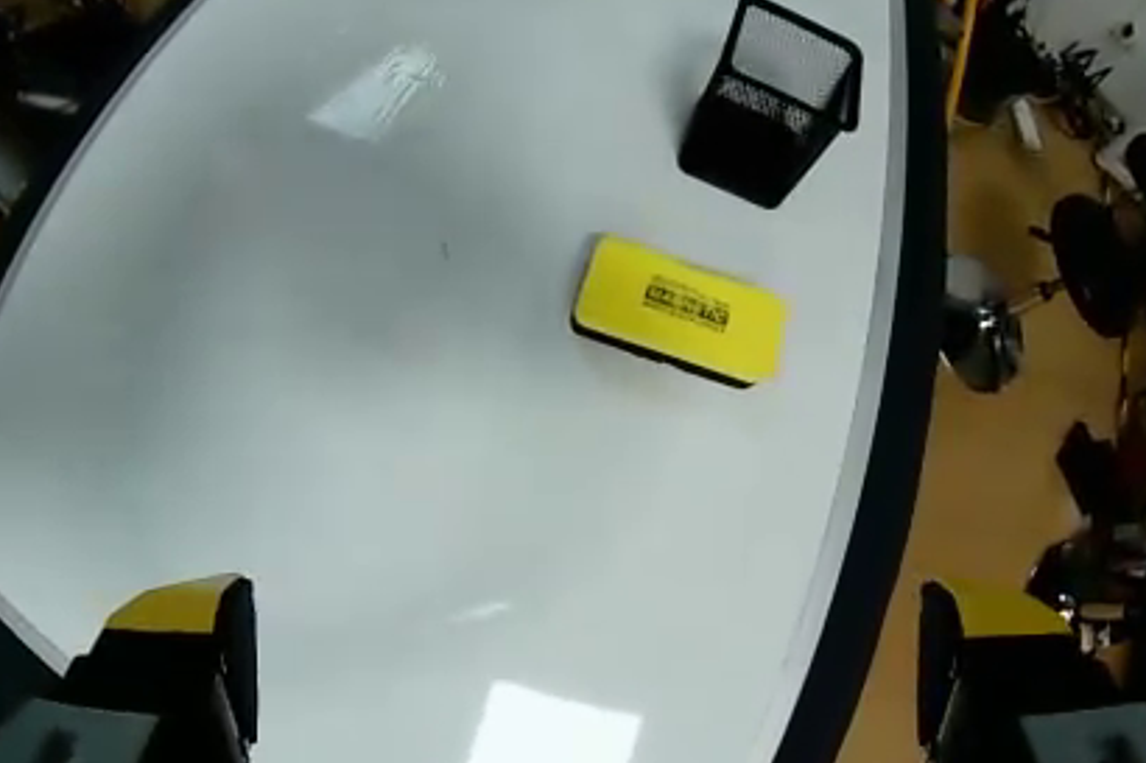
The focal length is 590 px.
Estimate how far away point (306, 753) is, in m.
0.226
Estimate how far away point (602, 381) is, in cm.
31.1
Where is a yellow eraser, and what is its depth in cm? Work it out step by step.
Location: (649, 306)
Edge pixels: (582, 280), (778, 348)
Span in pixels = sqrt((778 - 582)^2 + (348 - 280)^2) = 207 px
Physical span ≈ 10.9 cm
Distance = focal length * physical span / span in pixels = 590 * 10.9 / 207 = 31.1 cm
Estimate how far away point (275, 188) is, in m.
0.317
